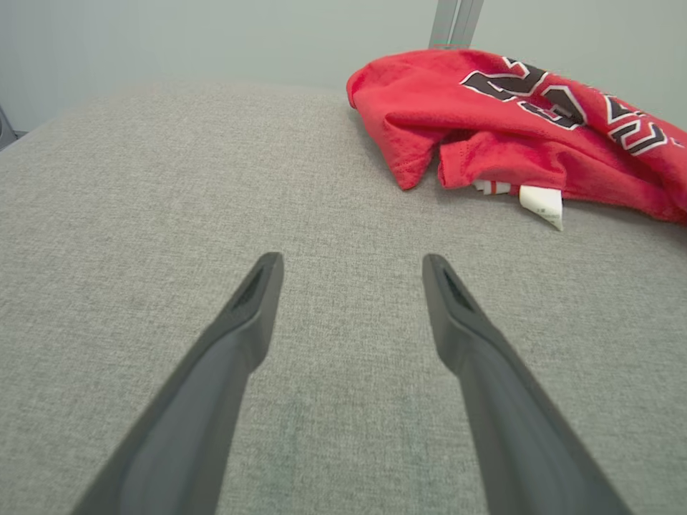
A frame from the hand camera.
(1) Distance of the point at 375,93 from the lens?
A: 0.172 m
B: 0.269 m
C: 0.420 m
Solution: B
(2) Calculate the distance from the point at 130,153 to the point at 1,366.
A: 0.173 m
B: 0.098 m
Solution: A
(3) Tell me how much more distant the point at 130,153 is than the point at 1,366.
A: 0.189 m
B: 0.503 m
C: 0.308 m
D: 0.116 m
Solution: D
